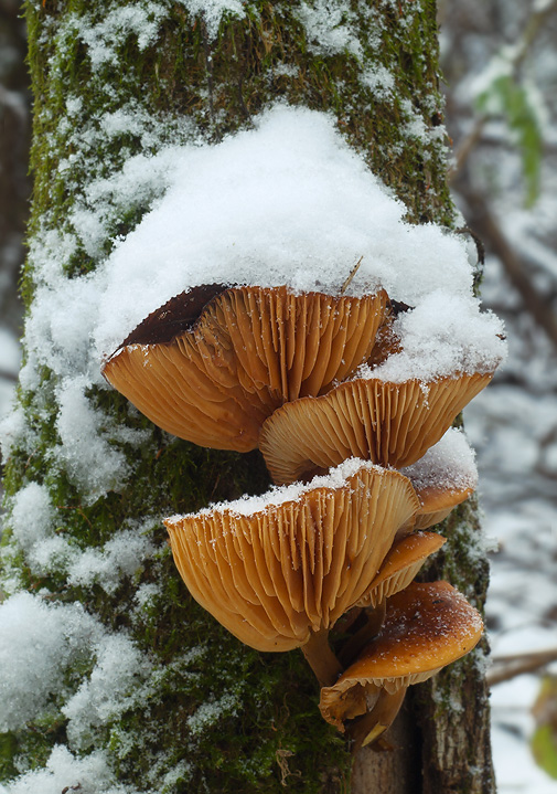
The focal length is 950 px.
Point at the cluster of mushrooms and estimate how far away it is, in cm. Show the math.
Location: (321, 479)
Opposite edges: (225, 287), (400, 701)
Size in the image = √((400 − 225)² + (701 − 287)²) = 449 px
Real size ≈ 8.7 cm
Distance from the camera = focal length × real size ÷ size in the image = 950 × 8.7 ÷ 449 = 18.4 cm
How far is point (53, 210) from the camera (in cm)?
23.3
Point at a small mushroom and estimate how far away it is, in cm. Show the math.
Location: (239, 358)
Opposite edges: (118, 389), (381, 320)
Size in the image = √((381 − 118)² + (389 − 320)²) = 272 px
Real size ≈ 5.2 cm
Distance from the camera = focal length × real size ÷ size in the image = 950 × 5.2 ÷ 272 = 18.2 cm
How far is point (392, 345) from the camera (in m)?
0.192
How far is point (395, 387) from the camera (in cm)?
17.7
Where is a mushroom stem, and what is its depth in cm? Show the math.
Location: (376, 719)
Opposite edges: (353, 751), (406, 687)
Size in the image = √((406 − 353)² + (751 − 687)²) = 83 px
Real size ≈ 1.7 cm
Distance from the camera = focal length × real size ÷ size in the image = 950 × 1.7 ÷ 83 = 19.5 cm
